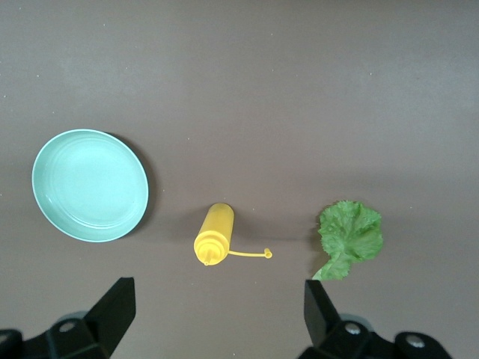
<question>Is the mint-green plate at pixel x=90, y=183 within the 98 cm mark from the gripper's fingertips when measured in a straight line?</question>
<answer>Yep.</answer>
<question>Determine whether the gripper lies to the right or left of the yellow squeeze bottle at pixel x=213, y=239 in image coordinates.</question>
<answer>right</answer>
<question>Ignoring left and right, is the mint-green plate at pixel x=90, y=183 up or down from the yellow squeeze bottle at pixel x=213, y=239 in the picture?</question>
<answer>up</answer>
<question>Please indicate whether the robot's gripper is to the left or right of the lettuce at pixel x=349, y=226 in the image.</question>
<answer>left</answer>
